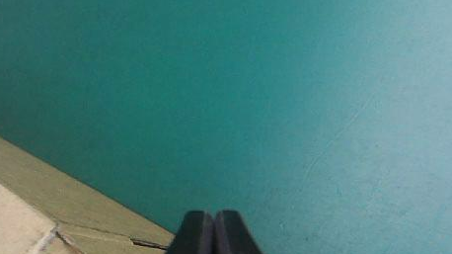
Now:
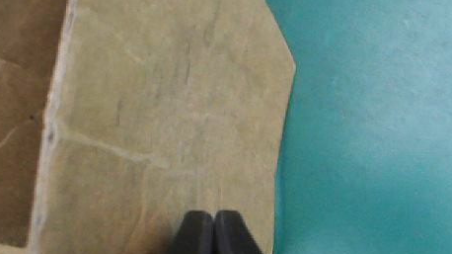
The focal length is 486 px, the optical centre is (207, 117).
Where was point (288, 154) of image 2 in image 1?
out of view
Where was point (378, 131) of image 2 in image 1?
out of view
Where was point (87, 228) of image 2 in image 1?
out of view
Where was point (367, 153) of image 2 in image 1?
out of view
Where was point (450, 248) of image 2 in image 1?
out of view
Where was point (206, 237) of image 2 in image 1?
on the gripper
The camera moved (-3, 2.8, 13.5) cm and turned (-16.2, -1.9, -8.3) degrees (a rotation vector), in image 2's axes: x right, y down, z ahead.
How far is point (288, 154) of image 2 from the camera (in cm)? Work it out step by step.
In image 1: out of view, so can't triangulate
Estimated depth ≈ 24.9 cm
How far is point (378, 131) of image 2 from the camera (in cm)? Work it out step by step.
In image 1: out of view, so can't triangulate
Estimated depth ≈ 23.4 cm
